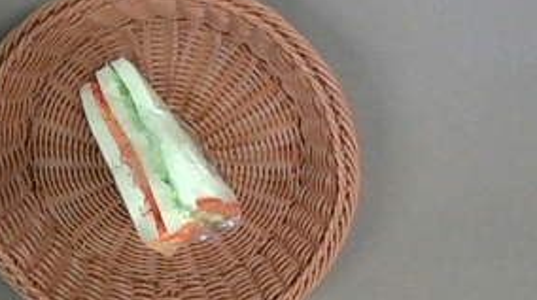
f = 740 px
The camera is fifty-seven centimetres above the table.
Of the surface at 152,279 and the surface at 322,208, the surface at 322,208 is higher.
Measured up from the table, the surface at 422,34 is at zero centimetres.
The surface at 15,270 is five centimetres above the table.
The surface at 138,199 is eleven centimetres above the table.
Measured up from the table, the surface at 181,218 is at thirteen centimetres.
